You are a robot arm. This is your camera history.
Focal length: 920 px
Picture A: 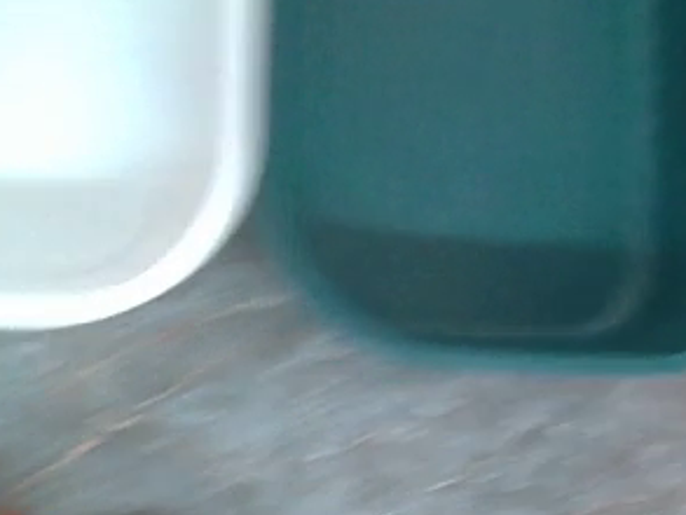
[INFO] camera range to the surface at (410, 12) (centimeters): 32.8
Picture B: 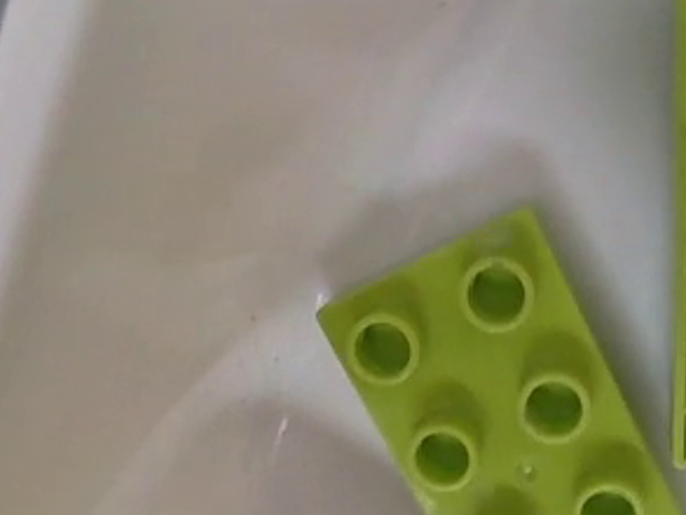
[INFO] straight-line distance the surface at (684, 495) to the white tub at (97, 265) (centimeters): 9.1
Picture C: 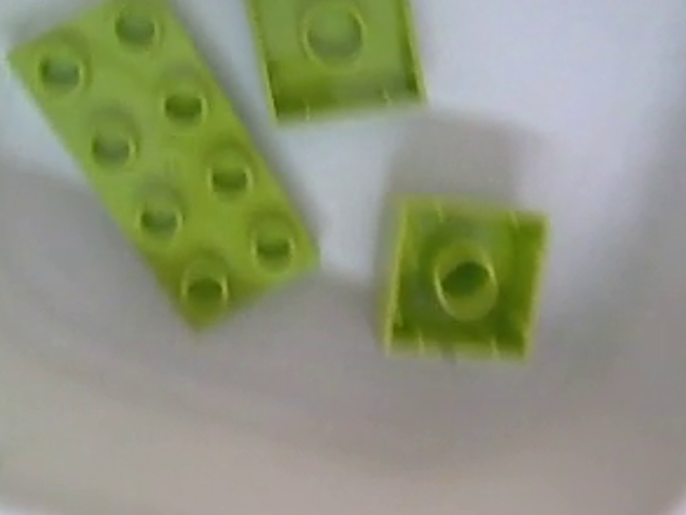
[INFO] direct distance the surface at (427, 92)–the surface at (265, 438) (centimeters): 8.3
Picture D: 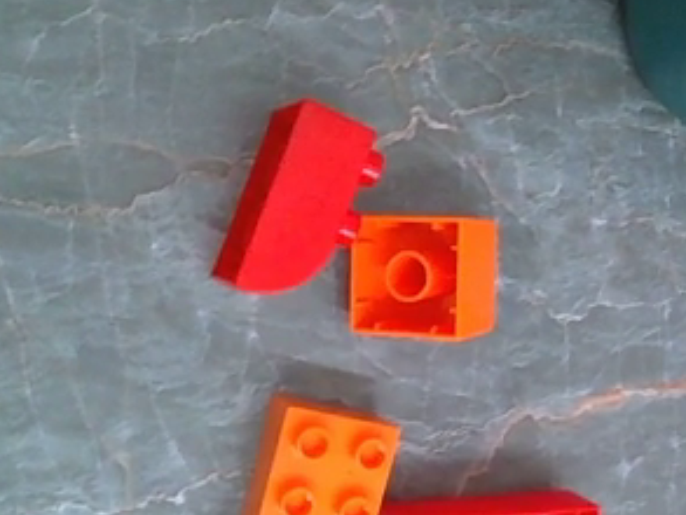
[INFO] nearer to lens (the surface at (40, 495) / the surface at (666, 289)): surface at (40, 495)
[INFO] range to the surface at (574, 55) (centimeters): 27.6
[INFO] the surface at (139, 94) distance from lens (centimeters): 24.1
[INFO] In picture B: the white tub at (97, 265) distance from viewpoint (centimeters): 14.2
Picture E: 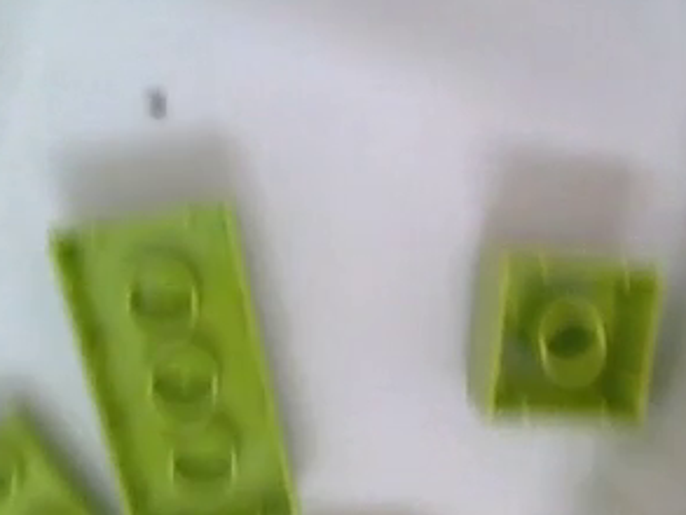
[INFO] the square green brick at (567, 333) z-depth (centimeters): 17.2
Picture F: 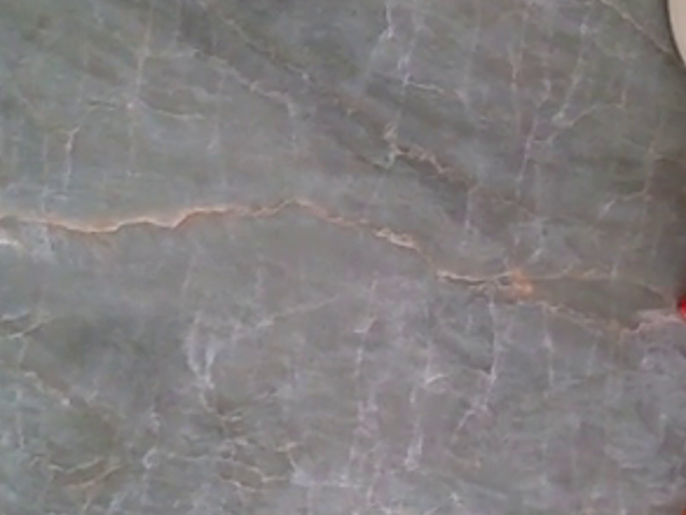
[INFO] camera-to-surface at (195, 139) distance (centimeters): 27.6
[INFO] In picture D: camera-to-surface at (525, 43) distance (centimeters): 27.1
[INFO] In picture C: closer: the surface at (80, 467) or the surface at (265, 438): surface at (80, 467)
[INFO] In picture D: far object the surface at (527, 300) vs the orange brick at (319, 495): surface at (527, 300)
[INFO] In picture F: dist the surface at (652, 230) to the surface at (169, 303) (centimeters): 15.9
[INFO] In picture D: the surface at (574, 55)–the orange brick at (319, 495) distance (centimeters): 14.9
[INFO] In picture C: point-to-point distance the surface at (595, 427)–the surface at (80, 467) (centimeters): 10.3
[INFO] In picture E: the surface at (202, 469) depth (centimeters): 17.7
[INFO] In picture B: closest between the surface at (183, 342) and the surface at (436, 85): surface at (436, 85)
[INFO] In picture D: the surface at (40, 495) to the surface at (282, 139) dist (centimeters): 10.7
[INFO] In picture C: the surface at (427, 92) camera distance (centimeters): 20.3
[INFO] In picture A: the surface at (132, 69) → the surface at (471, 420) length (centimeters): 15.6
